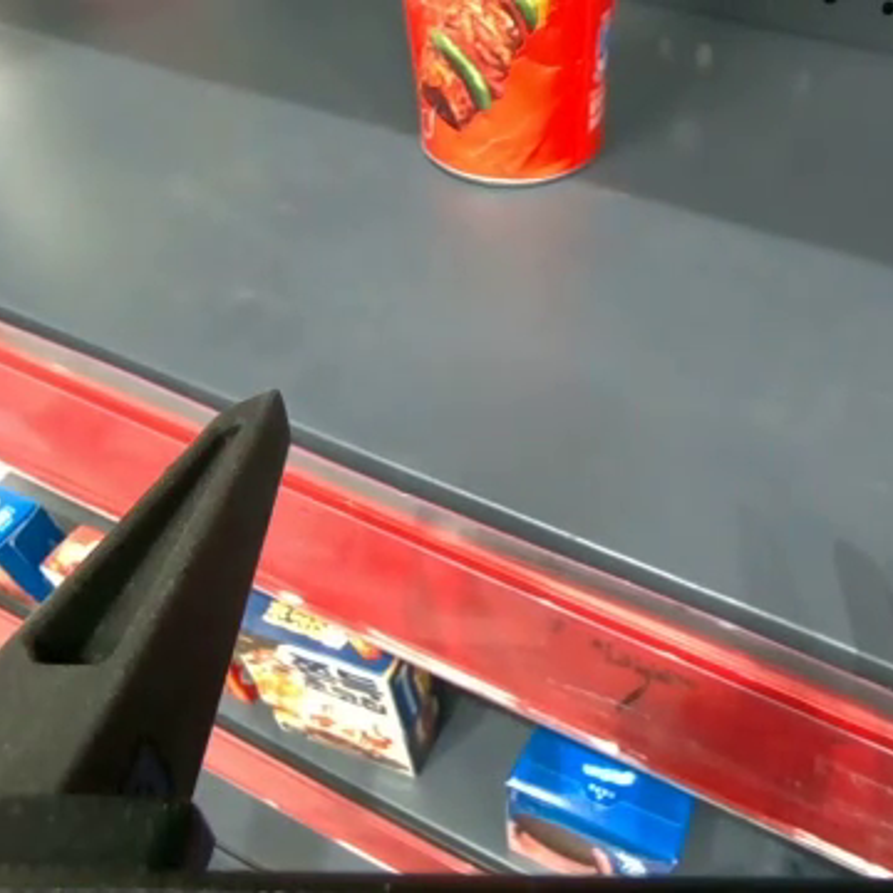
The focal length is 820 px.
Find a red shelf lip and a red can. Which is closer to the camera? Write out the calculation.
Red shelf lip: pixel (874, 780), depth: about 15.8 cm
Red can: pixel (509, 53), depth: about 23.6 cm
Depths: 15.8 < 23.6
Closer to the camera: red shelf lip
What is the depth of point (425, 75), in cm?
25.0
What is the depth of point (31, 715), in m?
0.068
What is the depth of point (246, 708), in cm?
53.6
